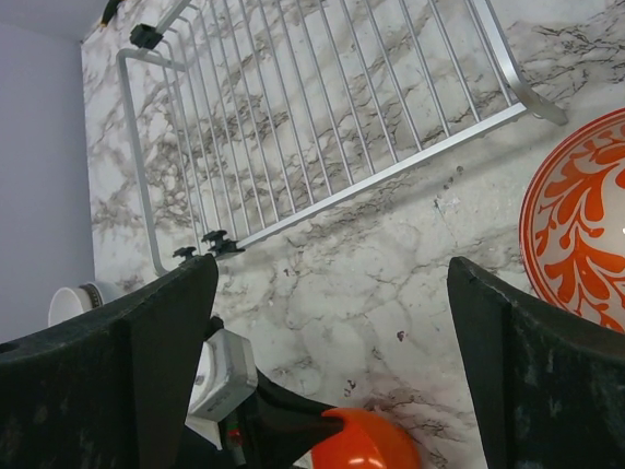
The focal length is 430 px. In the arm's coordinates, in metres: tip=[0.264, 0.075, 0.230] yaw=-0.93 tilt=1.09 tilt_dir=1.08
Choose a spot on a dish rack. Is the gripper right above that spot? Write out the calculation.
Dish rack: at (317, 69)
Spot straight below the gripper: (525, 248)
Error right in the image ≈ -0.198 m
Error up in the image ≈ 0.184 m
Image right, in the arm's axes = (cos(yaw), sin(yaw)) = (cos(-0.93), sin(-0.93)) = (0.598, -0.802)
Image up, in the arm's axes = (-sin(yaw), cos(yaw)) = (0.802, 0.598)
Move = error right × image right + error up × image up = -0.198 × (0.598, -0.802) + 0.184 × (0.802, 0.598) = (0.029, 0.269) m
Goal = tip + move = (0.264, 0.075) + (0.029, 0.269) = (0.293, 0.344) m
Length of the move = √(0.029² + 0.269²) = 0.271 m
Lined up (within 0.02 m)? 0.271 ≥ 0.02, so no
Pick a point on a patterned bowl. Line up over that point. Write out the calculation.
Patterned bowl: at (606, 217)
Spot straight below the gripper: (525, 248)
Error right in the image ≈ 0.065 m
Error up in the image ≈ 0.019 m
Image right, in the arm's axes = (cos(yaw), sin(yaw)) = (cos(-0.93), sin(-0.93)) = (0.598, -0.802)
Image up, in the arm's axes = (-sin(yaw), cos(yaw)) = (0.802, 0.598)
Move = error right × image right + error up × image up = 0.065 × (0.598, -0.802) + 0.019 × (0.802, 0.598) = (0.054, -0.041) m
Goal = tip + move = (0.264, 0.075) + (0.054, -0.041) = (0.318, 0.034) m
Length of the move = √(0.054² + (-0.041)²) = 0.068 m
Already lined up (within 0.02 m)? 0.068 ≥ 0.02, so no
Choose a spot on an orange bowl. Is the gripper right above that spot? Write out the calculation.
Orange bowl: at (368, 444)
Spot straight below the gripper: (525, 248)
Error right in the image ≈ -0.123 m
Error up in the image ≈ -0.165 m
Image right, in the arm's axes = (cos(yaw), sin(yaw)) = (cos(-0.93), sin(-0.93)) = (0.598, -0.802)
Image up, in the arm's axes = (-sin(yaw), cos(yaw)) = (0.802, 0.598)
Move = error right × image right + error up × image up = -0.123 × (0.598, -0.802) + (-0.165) × (0.802, 0.598) = (-0.206, 0.000) m
Goal = tip + move = (0.264, 0.075) + (-0.206, 0.000) = (0.058, 0.075) m
Length of the move = √((-0.206)² + 0.000²) = 0.206 m
Lined up (within 0.02 m)? 0.206 ≥ 0.02, so no
